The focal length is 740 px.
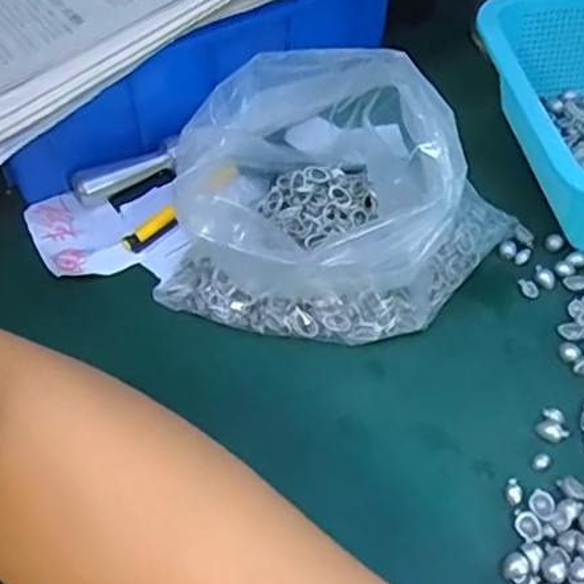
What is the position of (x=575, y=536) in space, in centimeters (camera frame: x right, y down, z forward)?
(12.0, 10.4, 32.2)

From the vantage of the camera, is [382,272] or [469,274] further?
[469,274]

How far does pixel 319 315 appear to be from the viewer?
1.271 ft

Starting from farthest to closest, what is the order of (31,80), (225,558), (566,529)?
(31,80)
(566,529)
(225,558)

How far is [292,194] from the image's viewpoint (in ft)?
1.383

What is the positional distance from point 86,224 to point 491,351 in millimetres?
245

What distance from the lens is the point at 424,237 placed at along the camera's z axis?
342mm

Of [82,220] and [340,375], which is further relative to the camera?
[82,220]

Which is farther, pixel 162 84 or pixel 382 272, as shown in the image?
pixel 162 84

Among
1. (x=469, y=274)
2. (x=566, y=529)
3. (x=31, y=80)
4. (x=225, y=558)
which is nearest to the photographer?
(x=225, y=558)

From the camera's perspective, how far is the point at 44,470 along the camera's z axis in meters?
0.246

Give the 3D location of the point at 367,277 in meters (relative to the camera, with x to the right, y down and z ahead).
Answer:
(0.036, -0.007, 0.354)

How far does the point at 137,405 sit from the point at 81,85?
0.189m

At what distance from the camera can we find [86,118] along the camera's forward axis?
1.496 feet

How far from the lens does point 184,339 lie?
0.404 m

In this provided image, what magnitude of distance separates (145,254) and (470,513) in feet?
0.740

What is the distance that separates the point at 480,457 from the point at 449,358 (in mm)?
55

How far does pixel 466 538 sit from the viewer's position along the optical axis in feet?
1.092

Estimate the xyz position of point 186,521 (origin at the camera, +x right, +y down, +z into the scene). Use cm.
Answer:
(-3.5, 7.5, 24.6)

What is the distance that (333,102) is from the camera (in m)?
0.410

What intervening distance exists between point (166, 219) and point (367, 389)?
16.2 centimetres

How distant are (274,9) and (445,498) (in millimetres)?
289

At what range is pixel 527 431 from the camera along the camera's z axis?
0.358 meters
